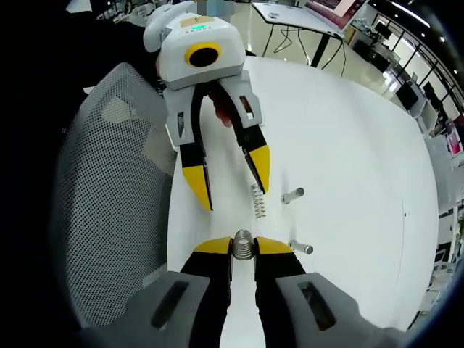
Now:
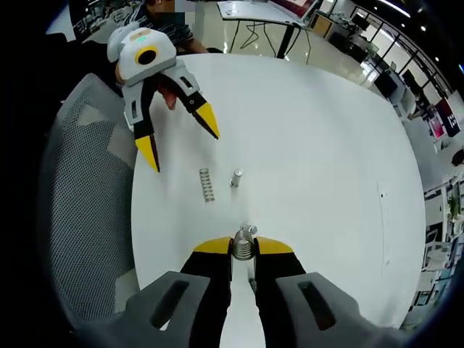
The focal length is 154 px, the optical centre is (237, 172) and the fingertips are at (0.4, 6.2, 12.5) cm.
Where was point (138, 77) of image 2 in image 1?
[188, 81]
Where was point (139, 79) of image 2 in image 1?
[189, 83]
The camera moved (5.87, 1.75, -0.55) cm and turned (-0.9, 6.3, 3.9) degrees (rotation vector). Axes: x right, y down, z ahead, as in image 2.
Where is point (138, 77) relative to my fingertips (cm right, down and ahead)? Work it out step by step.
In image 1: (188, 81)
Lens distortion: too large to triangulate
Depth by eye ≈ 13.6 cm
Right of the camera ≈ -12.4 cm
Down from the camera ≈ -12.0 cm
From the fingertips = (right, down, depth) − fingertips = (-12.4, -12.0, 13.6) − (0.4, 6.2, 12.5) = (-12.8, -18.2, 1.1) cm
Between the fingers? no
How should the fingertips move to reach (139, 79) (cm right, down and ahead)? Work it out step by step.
In image 1: (189, 83)
Lens distortion: too large to triangulate
Depth by eye ≈ 14.1 cm
Right of the camera ≈ -12.6 cm
Down from the camera ≈ -12.0 cm
From the fingertips = (right, down, depth) − fingertips = (-12.6, -12.0, 14.1) − (0.4, 6.2, 12.5) = (-13.0, -18.2, 1.6) cm
Between the fingers? no
